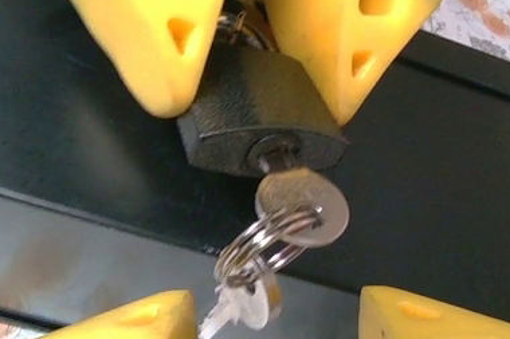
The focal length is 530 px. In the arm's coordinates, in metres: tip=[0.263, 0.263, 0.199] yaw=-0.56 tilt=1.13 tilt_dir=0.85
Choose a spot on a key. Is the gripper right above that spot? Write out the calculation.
Key: at (290, 188)
Spot straight below the gripper: (279, 312)
Gap right in the image ~ -0.002 m
Gap up in the image ~ 0.016 m
Image right, in the arm's axes = (cos(yaw), sin(yaw)) = (cos(-0.56), sin(-0.56)) = (0.847, -0.531)
Image up, in the arm's axes = (-sin(yaw), cos(yaw)) = (0.531, 0.847)
Move = gap right * image right + gap up * image up = -0.002 * (0.847, -0.531) + 0.016 * (0.531, 0.847) = (0.007, 0.015) m
Target = tip + move = (0.263, 0.263) + (0.007, 0.015) = (0.270, 0.278) m
Distance to move = sqrt(0.007**2 + 0.015**2) = 0.017 m
Lined up (within 0.02 m)? 0.017 < 0.02, so yes
